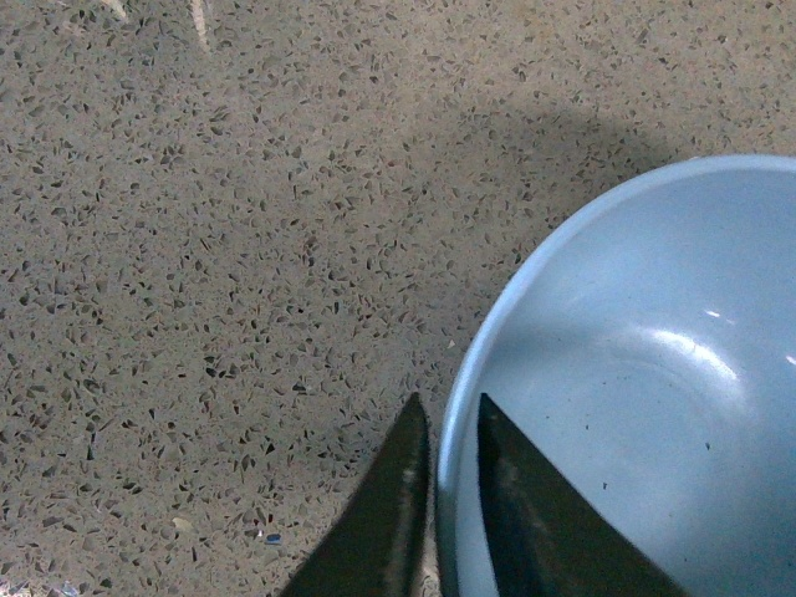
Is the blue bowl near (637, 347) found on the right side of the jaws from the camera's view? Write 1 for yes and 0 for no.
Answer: 1
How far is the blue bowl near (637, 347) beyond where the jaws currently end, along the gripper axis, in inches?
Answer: 1.3
